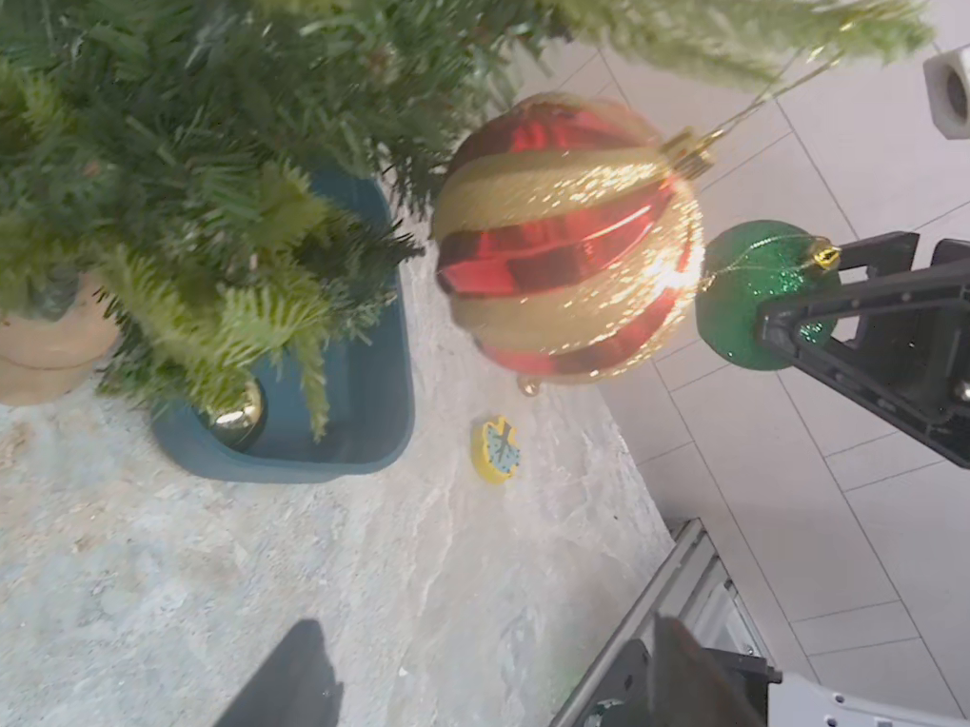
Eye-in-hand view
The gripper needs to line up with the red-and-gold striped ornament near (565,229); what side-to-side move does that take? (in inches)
Right: 0.6 in
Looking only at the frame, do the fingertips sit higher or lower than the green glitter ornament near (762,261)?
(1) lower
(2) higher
1
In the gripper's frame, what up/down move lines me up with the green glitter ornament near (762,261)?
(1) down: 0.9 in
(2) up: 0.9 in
1
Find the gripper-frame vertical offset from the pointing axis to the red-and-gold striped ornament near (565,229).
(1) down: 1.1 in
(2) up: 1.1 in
2
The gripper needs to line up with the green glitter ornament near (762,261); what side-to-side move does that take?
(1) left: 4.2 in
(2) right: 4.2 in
2
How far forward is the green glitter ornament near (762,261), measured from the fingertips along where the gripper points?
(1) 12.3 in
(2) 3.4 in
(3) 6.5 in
3
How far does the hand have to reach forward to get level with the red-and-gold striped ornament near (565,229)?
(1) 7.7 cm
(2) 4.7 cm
1
